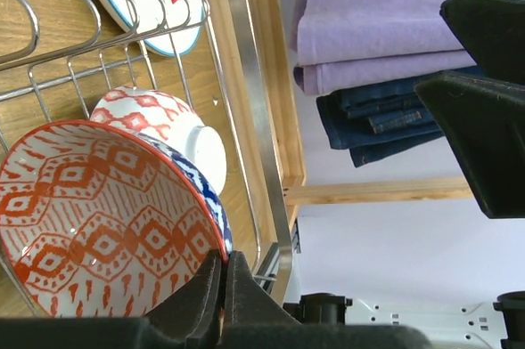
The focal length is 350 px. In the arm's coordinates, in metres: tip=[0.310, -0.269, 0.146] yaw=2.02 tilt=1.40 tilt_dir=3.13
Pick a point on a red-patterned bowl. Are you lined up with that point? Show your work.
Red-patterned bowl: at (110, 220)
Where the gripper would land, going straight down: (76, 264)
Offset right in the image ≈ 0.001 m
Offset up in the image ≈ 0.022 m
Image right, in the arm's axes = (cos(yaw), sin(yaw)) = (cos(2.02), sin(2.02)) = (-0.434, 0.901)
Image up, in the arm's axes = (-sin(yaw), cos(yaw)) = (-0.901, -0.434)
Move = offset right × image right + offset up × image up = 0.001 × (-0.434, 0.901) + 0.022 × (-0.901, -0.434) = (-0.020, -0.009) m
New position = tip + move = (0.310, -0.269) + (-0.020, -0.009) = (0.290, -0.278) m
Distance to move = √((-0.020)² + (-0.009)²) = 0.022 m
Lined up (within 0.02 m)? 0.022 ≥ 0.02, so no
